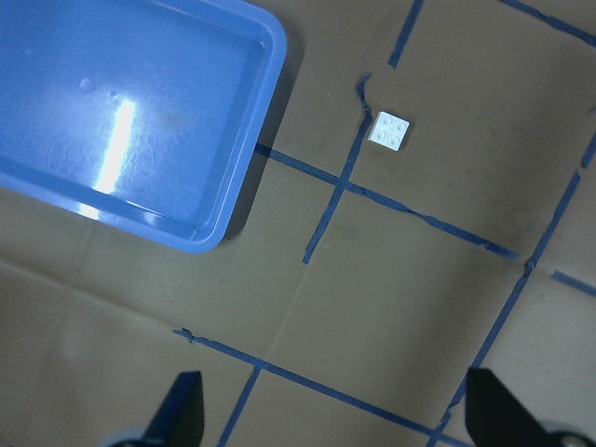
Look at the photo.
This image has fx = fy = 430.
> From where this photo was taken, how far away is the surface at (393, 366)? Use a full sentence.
The camera's distance to the surface at (393, 366) comes out to 52 cm.
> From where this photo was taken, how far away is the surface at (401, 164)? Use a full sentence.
The camera's distance to the surface at (401, 164) comes out to 48 cm.
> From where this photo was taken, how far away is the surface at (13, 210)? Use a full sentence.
The camera's distance to the surface at (13, 210) comes out to 50 cm.
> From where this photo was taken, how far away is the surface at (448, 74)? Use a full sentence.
The camera's distance to the surface at (448, 74) comes out to 46 cm.
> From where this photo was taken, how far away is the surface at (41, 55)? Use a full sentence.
The camera's distance to the surface at (41, 55) comes out to 47 cm.
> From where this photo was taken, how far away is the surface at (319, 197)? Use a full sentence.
The camera's distance to the surface at (319, 197) comes out to 49 cm.
